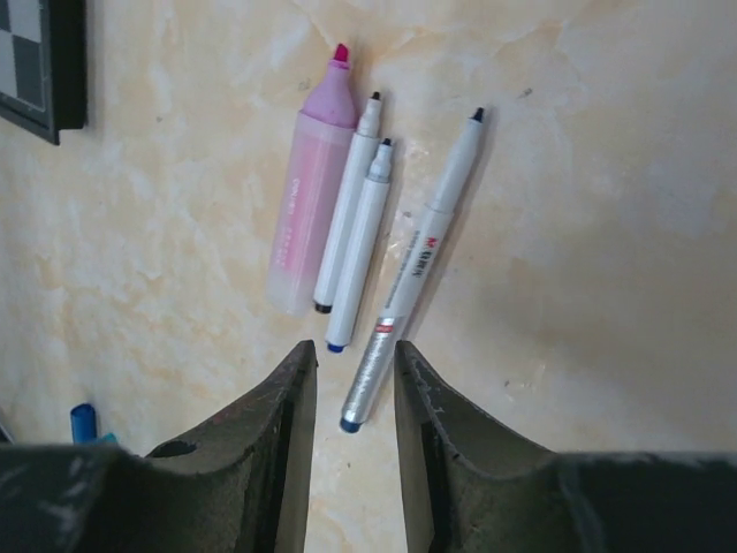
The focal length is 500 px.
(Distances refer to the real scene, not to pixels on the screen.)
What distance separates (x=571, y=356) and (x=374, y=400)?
0.08 m

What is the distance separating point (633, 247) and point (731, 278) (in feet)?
0.08

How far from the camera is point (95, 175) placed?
0.992ft

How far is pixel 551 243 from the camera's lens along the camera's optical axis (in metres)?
0.15

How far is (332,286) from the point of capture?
0.19 metres

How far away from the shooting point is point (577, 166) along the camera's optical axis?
138 mm

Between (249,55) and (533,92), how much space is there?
121 millimetres

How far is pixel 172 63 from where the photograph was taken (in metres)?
0.24

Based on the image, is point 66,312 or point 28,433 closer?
point 66,312

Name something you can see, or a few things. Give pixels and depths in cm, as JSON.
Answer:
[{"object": "slim white-and-silver pen", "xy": [417, 259], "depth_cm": 16.8}, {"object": "translucent pink highlighter", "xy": [308, 196], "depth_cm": 18.3}]

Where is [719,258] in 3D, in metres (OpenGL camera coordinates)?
(0.088, 0.004, -0.123)

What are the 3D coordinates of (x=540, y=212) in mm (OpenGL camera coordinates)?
(51, 19, -147)

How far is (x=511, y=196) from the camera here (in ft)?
0.50

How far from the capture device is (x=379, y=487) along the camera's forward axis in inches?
8.29

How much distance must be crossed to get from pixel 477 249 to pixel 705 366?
0.07 meters

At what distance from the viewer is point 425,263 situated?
0.551 feet

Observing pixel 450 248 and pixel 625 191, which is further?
pixel 450 248

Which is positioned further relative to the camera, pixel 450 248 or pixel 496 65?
pixel 450 248
